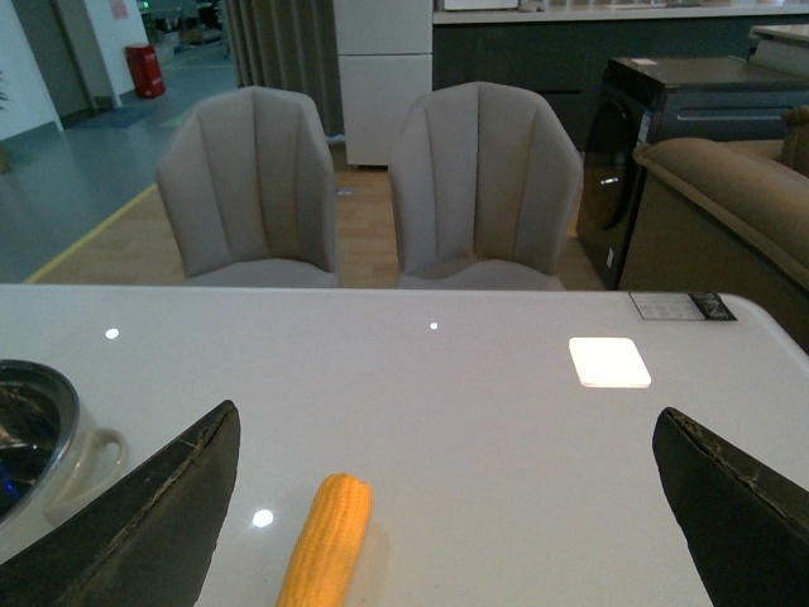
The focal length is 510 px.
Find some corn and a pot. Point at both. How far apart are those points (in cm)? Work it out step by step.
Corn: pixel (330, 540), depth ≈ 38.6 cm
Pot: pixel (60, 460), depth ≈ 35.6 cm
Gap in the image plane ≈ 20.2 cm
Depth gap = 38.6 - 35.6 = 3.0 cm
Straight-line distance = √(gap in the image plane² + depth gap²) = √(20.2² + 3.0²) = 20.4 cm
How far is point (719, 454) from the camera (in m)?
0.083
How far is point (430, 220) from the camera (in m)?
1.291
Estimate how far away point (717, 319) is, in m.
0.726
